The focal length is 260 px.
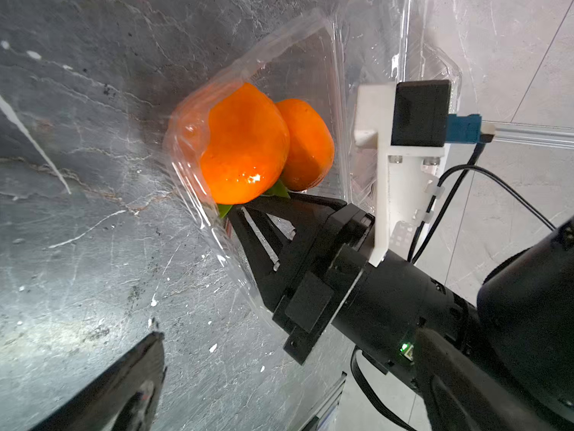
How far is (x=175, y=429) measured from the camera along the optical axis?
21.2 cm

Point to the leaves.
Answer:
(277,189)

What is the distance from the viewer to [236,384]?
0.27m

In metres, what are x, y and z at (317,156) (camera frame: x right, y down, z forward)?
(0.020, -0.036, 0.162)

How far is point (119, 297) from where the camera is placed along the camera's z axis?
5.75 inches

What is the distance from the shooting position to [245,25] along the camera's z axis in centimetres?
16.7

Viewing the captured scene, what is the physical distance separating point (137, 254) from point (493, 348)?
0.608 feet

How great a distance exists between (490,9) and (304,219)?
51.4cm

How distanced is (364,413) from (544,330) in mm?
807

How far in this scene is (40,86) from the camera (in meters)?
0.10

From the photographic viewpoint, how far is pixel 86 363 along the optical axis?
142 mm

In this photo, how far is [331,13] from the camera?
246 millimetres

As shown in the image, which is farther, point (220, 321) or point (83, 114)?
point (220, 321)

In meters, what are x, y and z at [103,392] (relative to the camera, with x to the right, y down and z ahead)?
(-0.047, 0.042, 0.068)

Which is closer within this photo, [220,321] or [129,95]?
[129,95]

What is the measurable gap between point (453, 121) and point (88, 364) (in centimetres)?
22.1

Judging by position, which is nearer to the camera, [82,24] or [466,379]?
[466,379]

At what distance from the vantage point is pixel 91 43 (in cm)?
10.7
